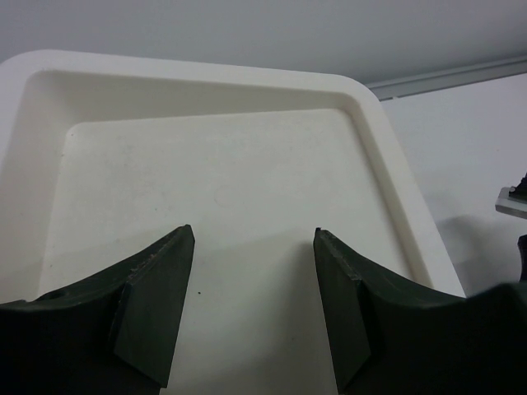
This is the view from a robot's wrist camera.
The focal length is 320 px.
Query: How far left or right of the fingertips is the white plastic box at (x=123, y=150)?
Result: left: 6.9cm
Query: How far off is the white plastic box from whoever took this picture?
Result: 17.2cm
